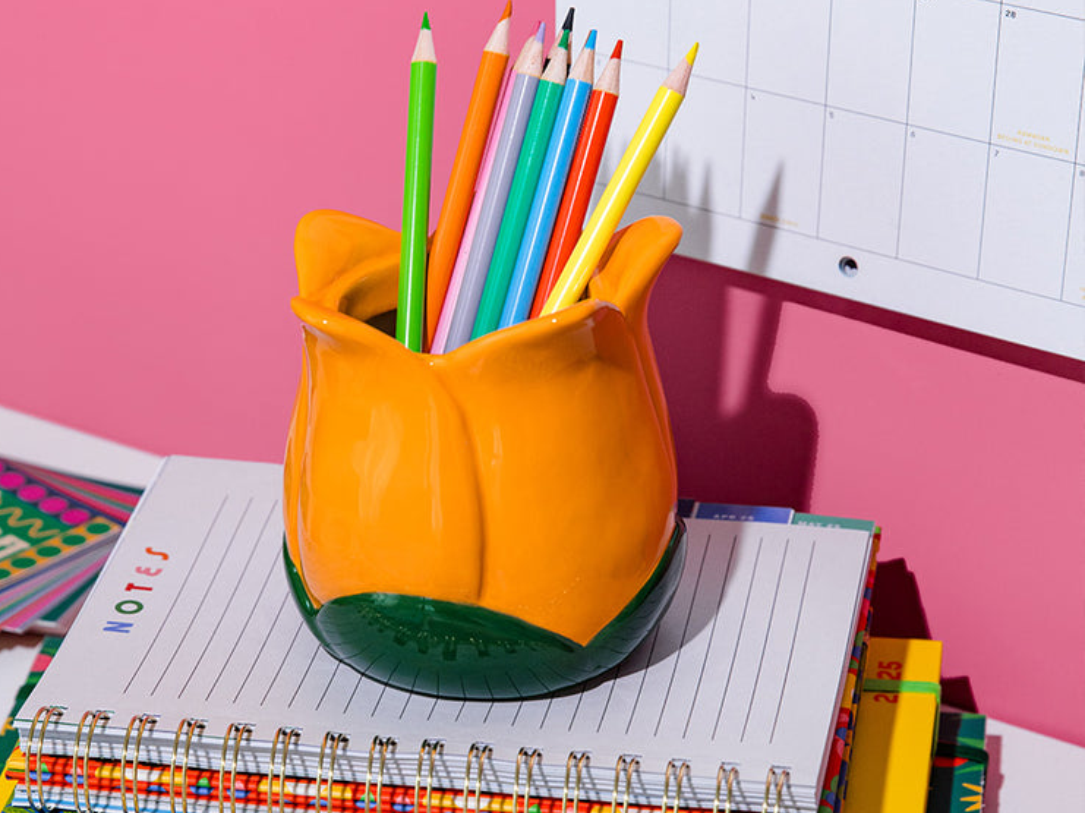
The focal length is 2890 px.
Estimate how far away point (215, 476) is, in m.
0.878
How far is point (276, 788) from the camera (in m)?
0.754
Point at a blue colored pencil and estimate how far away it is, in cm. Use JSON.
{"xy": [548, 186], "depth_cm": 75.5}
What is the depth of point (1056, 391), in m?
0.833
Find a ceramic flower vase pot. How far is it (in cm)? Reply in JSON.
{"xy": [479, 478], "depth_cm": 72.7}
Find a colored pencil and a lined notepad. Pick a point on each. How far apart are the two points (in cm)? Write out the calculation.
Colored pencil: at (467, 167), depth ≈ 77.4 cm
Lined notepad: at (281, 681), depth ≈ 78.2 cm
Offset across the image ≈ 14.7 cm
Depth offset = 78.2 − 77.4 = 0.8 cm
Total distance = √(offset across the image² + depth offset²) = √(14.7² + 0.8²) = 14.7 cm
